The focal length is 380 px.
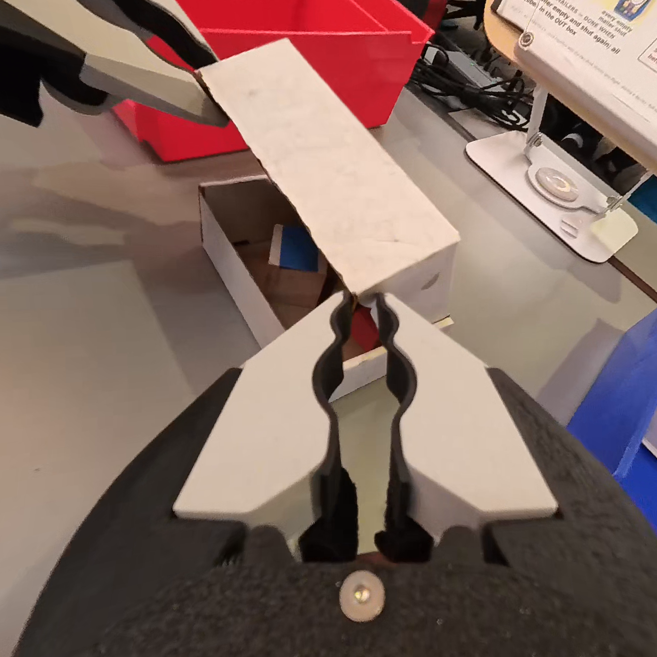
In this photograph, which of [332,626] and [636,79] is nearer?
[332,626]

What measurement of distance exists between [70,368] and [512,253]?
0.385m

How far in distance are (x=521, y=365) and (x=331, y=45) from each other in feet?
1.021

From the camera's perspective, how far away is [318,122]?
0.583 feet

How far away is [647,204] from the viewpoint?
1588mm

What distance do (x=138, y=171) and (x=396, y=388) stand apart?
0.313m

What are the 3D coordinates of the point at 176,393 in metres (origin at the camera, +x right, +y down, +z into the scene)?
(-0.087, 0.038, 0.234)

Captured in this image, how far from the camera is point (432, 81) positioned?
0.530 metres

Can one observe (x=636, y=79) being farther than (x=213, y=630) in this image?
Yes

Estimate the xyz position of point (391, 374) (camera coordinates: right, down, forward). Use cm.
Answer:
(1.9, 1.3, 10.8)

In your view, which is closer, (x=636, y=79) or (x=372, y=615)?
(x=372, y=615)

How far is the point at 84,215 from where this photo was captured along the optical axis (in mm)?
291

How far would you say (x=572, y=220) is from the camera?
0.437m

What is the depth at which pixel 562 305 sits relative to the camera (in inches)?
13.95

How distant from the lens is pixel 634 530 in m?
0.055

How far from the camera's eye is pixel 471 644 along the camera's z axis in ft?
0.141

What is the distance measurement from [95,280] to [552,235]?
44.7cm

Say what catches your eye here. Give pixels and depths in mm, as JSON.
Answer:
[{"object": "lid", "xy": [338, 185], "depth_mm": 162}, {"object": "blue cube", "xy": [298, 251], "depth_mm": 260}, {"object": "box", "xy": [230, 254], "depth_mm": 249}]
